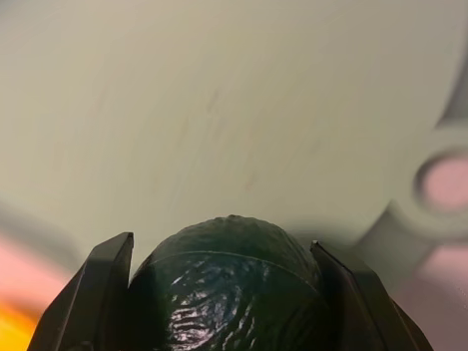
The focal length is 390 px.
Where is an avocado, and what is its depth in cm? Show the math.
Location: (227, 324)
Edge pixels: (128, 304), (328, 327)
Apparent size = sqrt((328 - 128)^2 + (327 - 304)^2) = 201 px
Actual size: about 5.0 cm
Depth = focal length * actual size / apparent size = 390 * 5.0 / 201 = 9.7 cm
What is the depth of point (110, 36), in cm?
13.8
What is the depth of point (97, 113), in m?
0.152
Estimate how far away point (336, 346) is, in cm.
9.8
